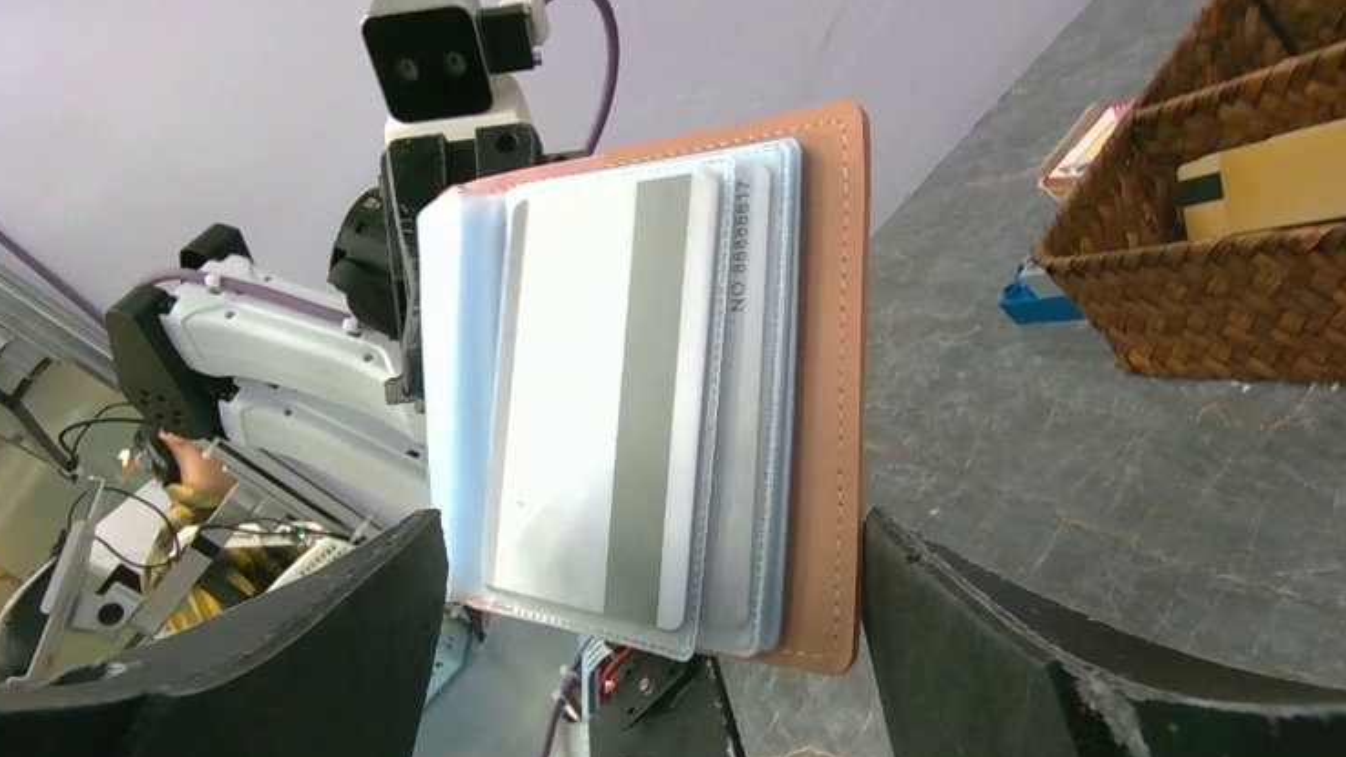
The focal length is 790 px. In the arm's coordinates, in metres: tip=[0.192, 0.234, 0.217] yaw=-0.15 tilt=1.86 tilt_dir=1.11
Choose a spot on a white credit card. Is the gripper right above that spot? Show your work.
White credit card: pixel (745, 248)
Where the gripper would land: (649, 521)
Offset right in the image ≈ 0.046 m
Offset up in the image ≈ 0.014 m
Image right, in the arm's axes = (cos(yaw), sin(yaw)) = (cos(-0.15), sin(-0.15)) = (0.989, -0.149)
Image up, in the arm's axes = (-sin(yaw), cos(yaw)) = (0.149, 0.989)
Move = offset right × image right + offset up × image up = 0.046 × (0.989, -0.149) + 0.014 × (0.149, 0.989) = (0.048, 0.007) m
Goal = tip + move = (0.192, 0.234) + (0.048, 0.007) = (0.240, 0.241) m
Length of the move = √(0.048² + 0.007²) = 0.049 m
Lined up (within 0.02 m)? 0.049 ≥ 0.02, so no
